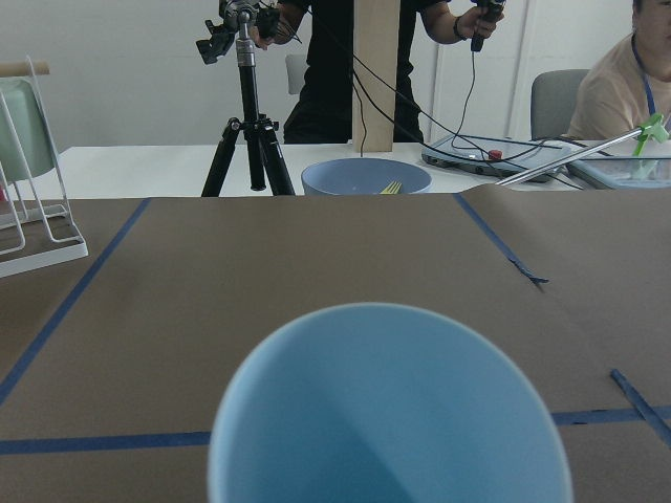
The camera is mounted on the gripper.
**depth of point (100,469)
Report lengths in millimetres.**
I'd say 260 millimetres.

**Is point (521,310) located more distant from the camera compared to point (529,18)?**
No

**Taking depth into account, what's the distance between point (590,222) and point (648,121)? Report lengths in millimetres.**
767 millimetres

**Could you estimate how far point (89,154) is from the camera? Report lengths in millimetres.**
It's about 1190 millimetres away.

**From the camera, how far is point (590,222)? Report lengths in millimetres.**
Point (590,222) sits about 566 millimetres away.

